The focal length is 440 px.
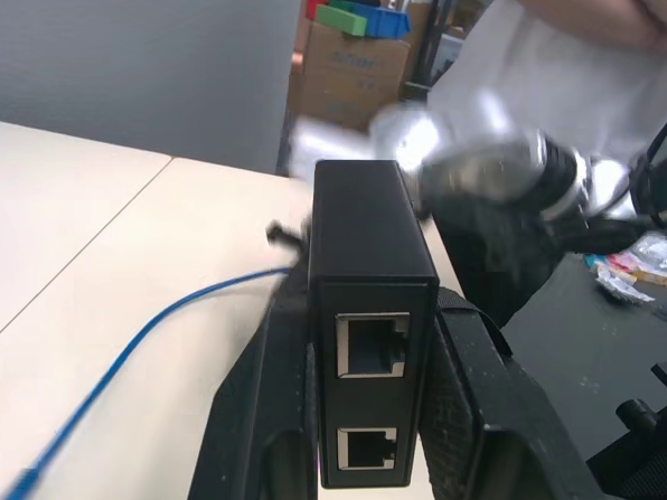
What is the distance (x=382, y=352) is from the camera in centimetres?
7.3

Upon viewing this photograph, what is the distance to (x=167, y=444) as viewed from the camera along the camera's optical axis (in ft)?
0.85

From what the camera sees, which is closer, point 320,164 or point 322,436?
point 322,436

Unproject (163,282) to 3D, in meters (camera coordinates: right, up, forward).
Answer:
(-0.150, -0.029, 0.385)

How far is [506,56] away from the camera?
656 millimetres

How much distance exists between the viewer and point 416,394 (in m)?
0.08

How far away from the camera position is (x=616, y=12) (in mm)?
506

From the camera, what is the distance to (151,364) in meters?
0.31

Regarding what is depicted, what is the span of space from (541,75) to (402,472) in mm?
678

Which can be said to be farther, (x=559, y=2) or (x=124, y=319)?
(x=559, y=2)

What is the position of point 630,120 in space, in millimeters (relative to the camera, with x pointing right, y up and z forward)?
(407, 178, 608)

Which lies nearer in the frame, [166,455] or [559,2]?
[166,455]

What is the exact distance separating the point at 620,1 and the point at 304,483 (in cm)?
63.0

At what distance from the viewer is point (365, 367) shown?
0.243 feet

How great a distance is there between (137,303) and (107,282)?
0.127 ft

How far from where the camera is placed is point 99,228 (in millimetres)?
439

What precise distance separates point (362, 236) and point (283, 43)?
0.80m

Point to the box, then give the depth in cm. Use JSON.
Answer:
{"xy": [372, 265], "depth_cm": 7.0}
